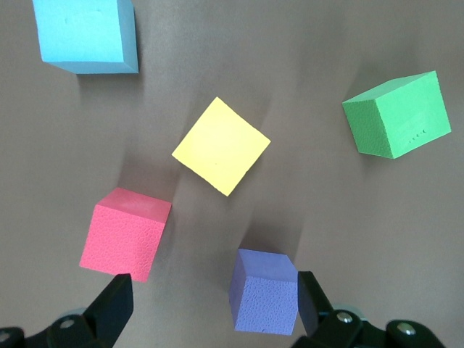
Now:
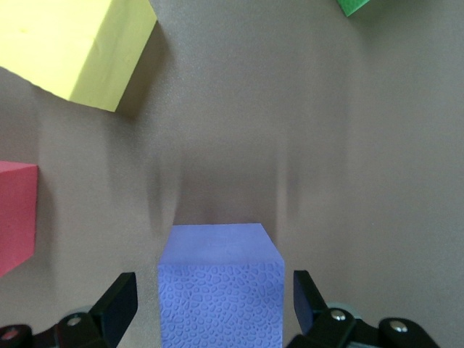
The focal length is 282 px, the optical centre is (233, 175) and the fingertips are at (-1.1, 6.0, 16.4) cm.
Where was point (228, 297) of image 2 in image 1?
[275, 295]
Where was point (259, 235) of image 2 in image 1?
[288, 264]
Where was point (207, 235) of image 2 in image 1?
[261, 259]
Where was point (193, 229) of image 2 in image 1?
[251, 253]
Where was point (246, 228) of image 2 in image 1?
[280, 257]
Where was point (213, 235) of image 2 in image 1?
[264, 260]
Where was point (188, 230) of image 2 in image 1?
[250, 254]
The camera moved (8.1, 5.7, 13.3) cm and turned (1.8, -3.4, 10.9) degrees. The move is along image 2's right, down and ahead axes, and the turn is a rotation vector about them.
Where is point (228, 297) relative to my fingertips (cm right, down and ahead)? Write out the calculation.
In image 1: (275, 295)
Lens distortion: small
Corrected for the turn = (275, 295) rotated by (-1.8, 3.4, -10.9) degrees = (316, 295)
Shift in x = 316 - 228 = 88 px
Pixels from centre = 316 - 233 = 83 px
Depth = (focal length * move right - pixels from centre * move ahead) / shift = (282 * 8.1 - 83 * 13.3) / 88 = (2284.2 - 1103.9) / 88 = 1180.3 / 88 = 13.4 cm
Right of the camera = (x - centre x) * depth / focal length = (228 - 233) * 13.4 / 282 = -0.2 cm
Down from the camera = (y - centre y) * depth / focal length = (297 - 175) * 13.4 / 282 = 5.8 cm
From the fingertips = (right, down, depth) - fingertips = (-0.2, 5.8, 13.4) - (-1.1, 6.0, 16.4) = (0.9, -0.2, -3.0) cm
Would closing now pinch that exact spot? maybe
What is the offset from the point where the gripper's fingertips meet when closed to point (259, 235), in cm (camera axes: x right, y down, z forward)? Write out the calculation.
In image 1: (288, 264)
Lens distortion: small
Corrected for the turn = (288, 264) rotated by (-1.8, 3.4, -10.9) degrees = (323, 261)
Shift in x = 323 - 259 = 64 px
Pixels from centre = 323 - 233 = 90 px
Depth = (focal length * move right - pixels from centre * move ahead) / shift = (282 * 8.1 - 90 * 13.3) / 64 = (2284.2 - 1197) / 64 = 1087.2 / 64 = 17.0 cm
Right of the camera = (x - centre x) * depth / focal length = (259 - 233) * 17.0 / 282 = 1.6 cm
Down from the camera = (y - centre y) * depth / focal length = (235 - 175) * 17.0 / 282 = 3.6 cm
From the fingertips = (right, down, depth) - fingertips = (1.6, 3.6, 17.0) - (-1.1, 6.0, 16.4) = (2.7, -2.4, 0.6) cm
Would closing now pinch that exact spot? no
